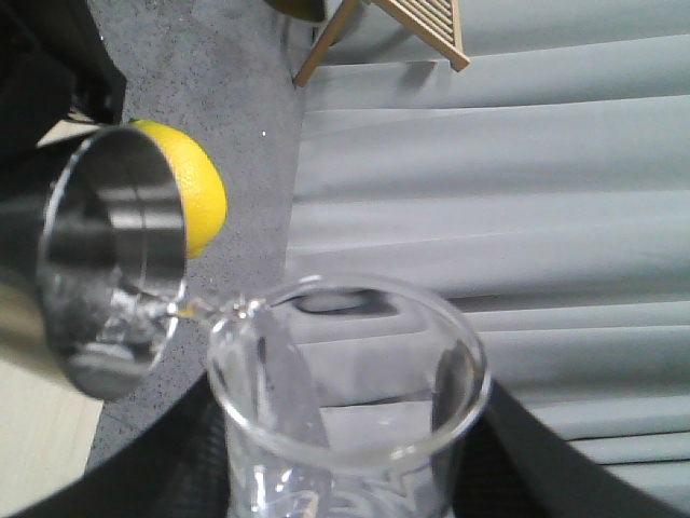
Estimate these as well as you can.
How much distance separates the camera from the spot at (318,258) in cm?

73.5cm.

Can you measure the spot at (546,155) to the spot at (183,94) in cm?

50.8cm.

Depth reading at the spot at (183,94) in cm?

47.7cm.

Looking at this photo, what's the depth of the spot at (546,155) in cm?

75.2cm.

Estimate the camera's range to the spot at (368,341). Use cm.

11.1cm.

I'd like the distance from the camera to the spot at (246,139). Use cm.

62.1cm.

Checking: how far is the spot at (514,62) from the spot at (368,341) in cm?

82.8cm.

